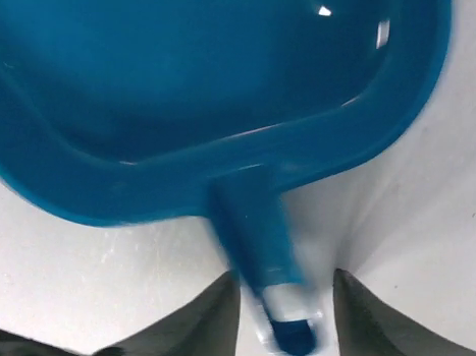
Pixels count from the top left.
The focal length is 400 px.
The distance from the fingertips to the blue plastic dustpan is eight centimetres.
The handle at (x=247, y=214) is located four centimetres from the end effector's fingertips.
